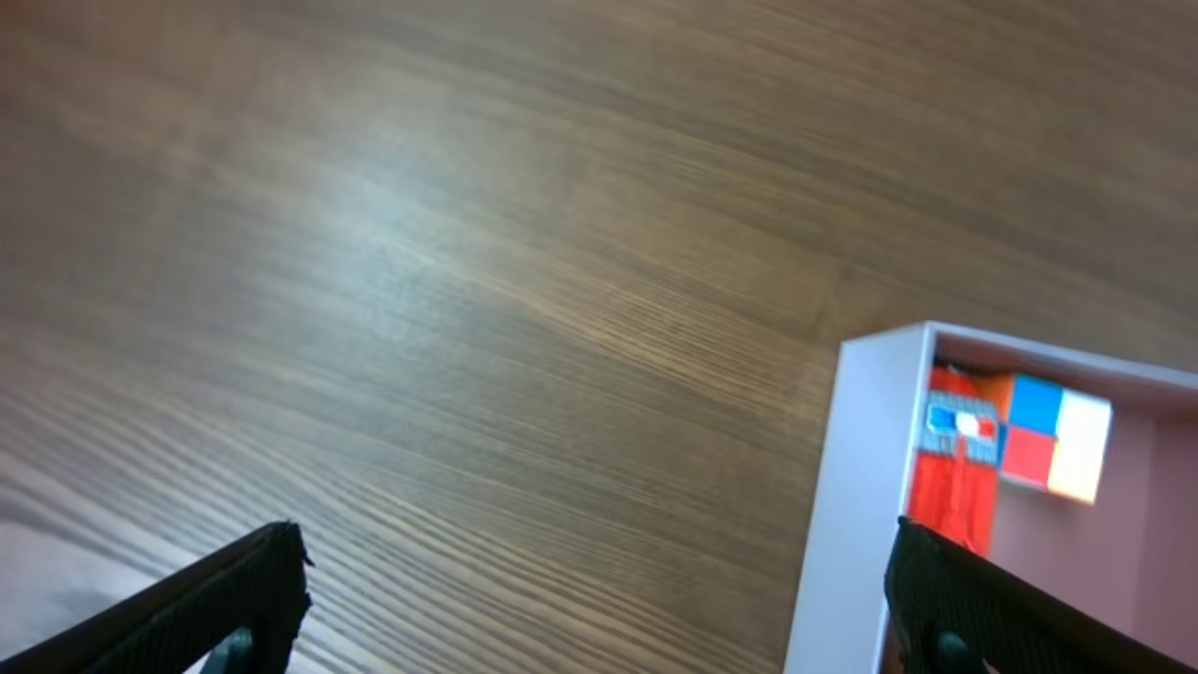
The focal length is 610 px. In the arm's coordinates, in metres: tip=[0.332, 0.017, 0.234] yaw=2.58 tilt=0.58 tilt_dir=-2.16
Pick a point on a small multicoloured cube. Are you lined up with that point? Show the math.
Small multicoloured cube: at (1054, 418)
Going straight down, the gripper lands at: (587, 454)
Offset right in the image ≈ 0.230 m
Offset up in the image ≈ 0.023 m
Image right, in the arm's axes = (cos(yaw), sin(yaw)) = (cos(2.58), sin(2.58)) = (-0.846, 0.533)
Image up, in the arm's axes = (-sin(yaw), cos(yaw)) = (-0.533, -0.846)
Move = offset right × image right + offset up × image up = 0.230 × (-0.846, 0.533) + 0.023 × (-0.533, -0.846) = (-0.207, 0.103) m
Goal = tip + move = (0.332, 0.017) + (-0.207, 0.103) = (0.125, 0.120) m
Distance to move = √((-0.207)² + 0.103²) = 0.231 m
Lined up (within 0.02 m)? 0.231 ≥ 0.02, so no
